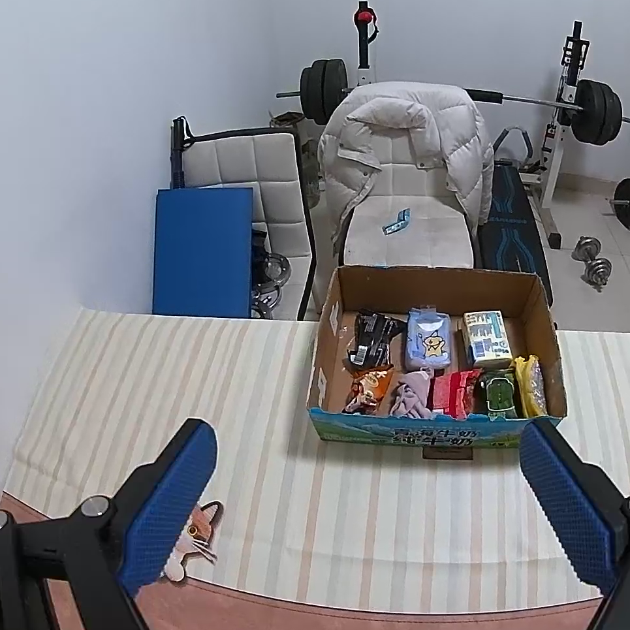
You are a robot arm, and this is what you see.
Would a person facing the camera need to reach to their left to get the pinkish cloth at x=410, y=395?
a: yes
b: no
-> a
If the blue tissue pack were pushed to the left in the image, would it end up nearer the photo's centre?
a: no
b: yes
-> b
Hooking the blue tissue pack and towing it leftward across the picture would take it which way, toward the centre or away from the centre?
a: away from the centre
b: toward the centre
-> b
